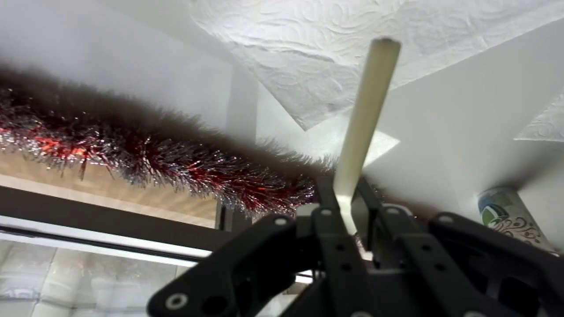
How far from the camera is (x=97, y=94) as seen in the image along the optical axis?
1.136ft

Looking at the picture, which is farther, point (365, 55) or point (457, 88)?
point (457, 88)

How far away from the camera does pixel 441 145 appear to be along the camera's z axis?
1.397 ft

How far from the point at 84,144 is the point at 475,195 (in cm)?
58.6

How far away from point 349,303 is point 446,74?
12.45 inches

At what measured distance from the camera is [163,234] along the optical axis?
623mm

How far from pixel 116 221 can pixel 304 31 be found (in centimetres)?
50.9

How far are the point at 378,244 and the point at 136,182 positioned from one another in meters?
0.380

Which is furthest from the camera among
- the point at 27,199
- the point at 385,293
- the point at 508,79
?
the point at 27,199

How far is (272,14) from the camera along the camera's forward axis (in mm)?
261

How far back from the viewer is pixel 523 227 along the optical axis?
1.594ft

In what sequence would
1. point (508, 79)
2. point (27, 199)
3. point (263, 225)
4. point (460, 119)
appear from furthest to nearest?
1. point (27, 199)
2. point (460, 119)
3. point (508, 79)
4. point (263, 225)

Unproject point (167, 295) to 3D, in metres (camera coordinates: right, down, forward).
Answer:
(-0.031, 0.036, 0.086)

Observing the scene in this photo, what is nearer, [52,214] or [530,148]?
[530,148]

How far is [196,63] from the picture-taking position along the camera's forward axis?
1.023 feet

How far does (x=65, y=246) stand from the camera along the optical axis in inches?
24.26

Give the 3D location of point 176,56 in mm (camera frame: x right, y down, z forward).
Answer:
(-102, -99, 306)

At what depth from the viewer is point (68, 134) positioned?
0.380m

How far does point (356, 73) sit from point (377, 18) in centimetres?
6.1

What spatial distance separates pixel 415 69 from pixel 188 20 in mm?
218

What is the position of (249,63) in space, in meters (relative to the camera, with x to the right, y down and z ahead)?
(-0.033, -0.092, 0.306)

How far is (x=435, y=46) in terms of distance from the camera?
29.7cm

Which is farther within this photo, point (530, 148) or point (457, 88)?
point (530, 148)
